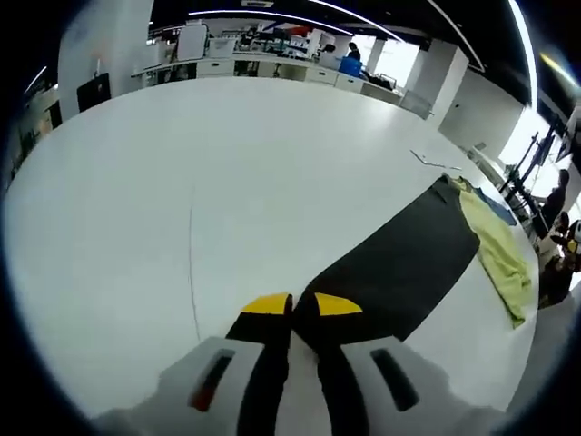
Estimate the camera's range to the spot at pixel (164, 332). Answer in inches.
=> Roughly 3.4 in
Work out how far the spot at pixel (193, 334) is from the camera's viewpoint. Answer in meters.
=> Roughly 0.093 m
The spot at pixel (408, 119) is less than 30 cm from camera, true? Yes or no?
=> No
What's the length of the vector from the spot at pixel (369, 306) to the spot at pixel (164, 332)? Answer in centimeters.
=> Roughly 15.1 cm
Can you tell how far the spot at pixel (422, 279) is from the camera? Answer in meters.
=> Roughly 0.154 m
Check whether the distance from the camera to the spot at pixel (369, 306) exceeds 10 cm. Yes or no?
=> Yes
